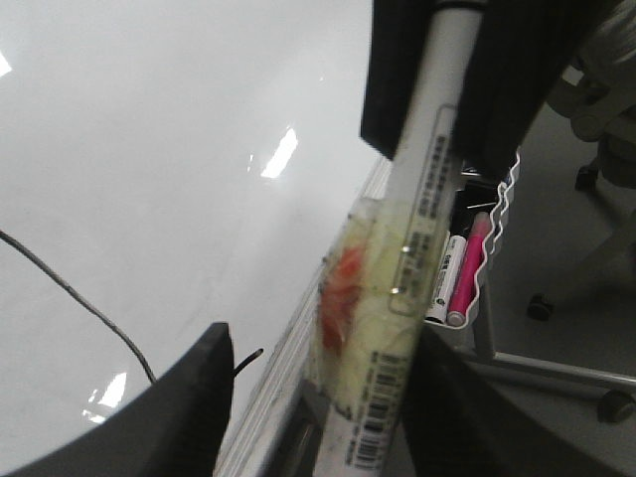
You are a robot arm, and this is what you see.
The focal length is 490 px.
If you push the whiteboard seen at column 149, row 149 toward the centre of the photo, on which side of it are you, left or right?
left

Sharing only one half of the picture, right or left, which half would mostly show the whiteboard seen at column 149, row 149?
left

